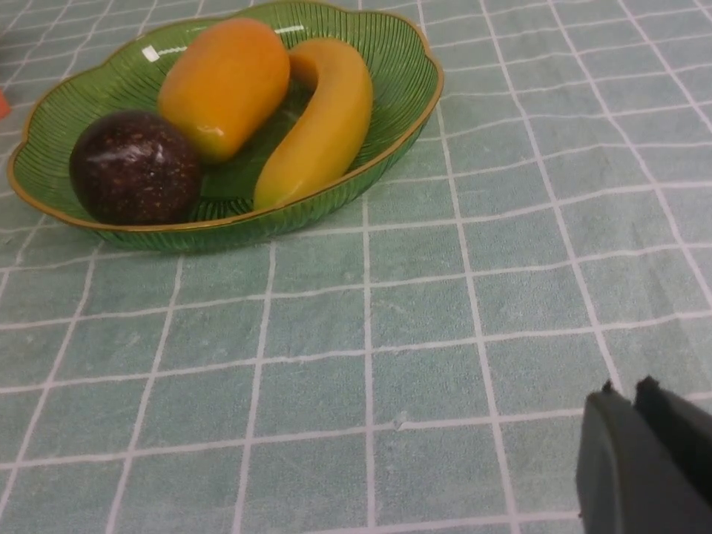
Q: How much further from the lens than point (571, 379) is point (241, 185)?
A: Roughly 13.7 centimetres farther from the camera.
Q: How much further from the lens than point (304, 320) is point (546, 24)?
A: Roughly 18.1 centimetres farther from the camera.
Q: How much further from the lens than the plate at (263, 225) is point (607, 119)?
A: Roughly 6.4 centimetres farther from the camera.
